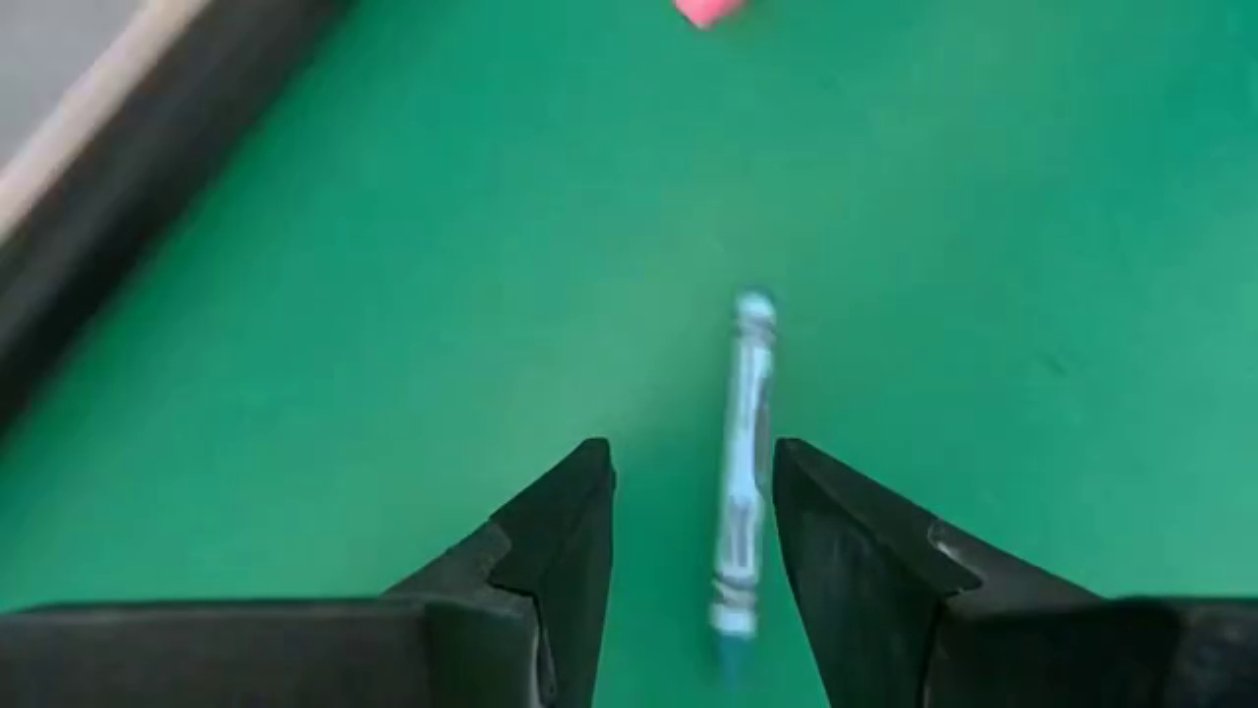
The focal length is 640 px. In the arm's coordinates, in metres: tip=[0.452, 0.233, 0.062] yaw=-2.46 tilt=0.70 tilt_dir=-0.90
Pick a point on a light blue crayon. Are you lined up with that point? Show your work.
Light blue crayon: at (743, 463)
Going straight down, the gripper lands at: (675, 507)
Error right in the picture ≈ 0.016 m
Error up in the picture ≈ 0.010 m
Picture right, in the arm's axes = (cos(yaw), sin(yaw)) = (cos(-2.46), sin(-2.46)) = (-0.777, -0.630)
Picture up, in the arm's axes = (-sin(yaw), cos(yaw)) = (0.630, -0.777)
Move = error right · picture right + error up · picture up = 0.016 · (-0.777, -0.630) + 0.010 · (0.630, -0.777) = (-0.006, -0.018) m
Goal = tip + move = (0.452, 0.233) + (-0.006, -0.018) = (0.446, 0.215) m
Length of the move = √((-0.006)² + (-0.018)²) = 0.019 m
Lined up (within 0.02 m)? 0.019 < 0.02, so yes
